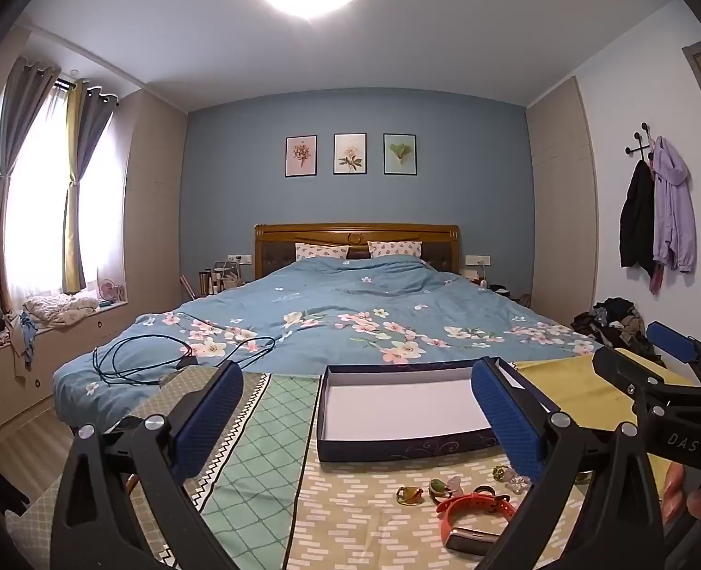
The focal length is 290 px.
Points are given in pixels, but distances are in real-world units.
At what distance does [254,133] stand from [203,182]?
702 millimetres

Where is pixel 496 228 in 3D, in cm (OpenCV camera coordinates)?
(136.6, -52.9, 238.9)

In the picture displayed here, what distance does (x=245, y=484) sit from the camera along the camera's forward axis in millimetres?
211

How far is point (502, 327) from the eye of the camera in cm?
98.5

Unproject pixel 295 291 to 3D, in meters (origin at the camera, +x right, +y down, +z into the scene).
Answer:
(-0.277, 0.034, 1.428)

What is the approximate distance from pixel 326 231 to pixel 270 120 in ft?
4.159

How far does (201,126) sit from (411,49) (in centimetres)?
221.6

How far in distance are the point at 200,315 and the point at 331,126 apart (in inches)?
82.03

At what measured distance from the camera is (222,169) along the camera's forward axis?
96.54 inches

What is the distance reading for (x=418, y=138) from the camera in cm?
231.2

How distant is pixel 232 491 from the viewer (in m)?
0.198

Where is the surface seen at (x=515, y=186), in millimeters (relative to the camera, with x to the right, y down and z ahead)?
(1599, -950, 2310)

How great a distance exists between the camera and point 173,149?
224.9 centimetres

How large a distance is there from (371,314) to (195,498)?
2.881 feet

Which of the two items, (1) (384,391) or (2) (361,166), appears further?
(2) (361,166)

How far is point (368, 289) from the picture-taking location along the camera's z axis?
1.548 metres

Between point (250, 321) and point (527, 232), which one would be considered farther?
point (527, 232)

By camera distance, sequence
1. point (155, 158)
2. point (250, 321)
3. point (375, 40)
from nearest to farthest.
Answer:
point (250, 321) → point (375, 40) → point (155, 158)

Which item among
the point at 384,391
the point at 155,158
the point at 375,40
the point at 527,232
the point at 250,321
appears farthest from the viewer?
the point at 527,232

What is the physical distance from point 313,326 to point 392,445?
2.004 ft

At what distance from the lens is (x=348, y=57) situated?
1.744 meters

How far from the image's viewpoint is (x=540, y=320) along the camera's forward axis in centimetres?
99.7

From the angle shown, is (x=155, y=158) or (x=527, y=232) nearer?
(x=155, y=158)
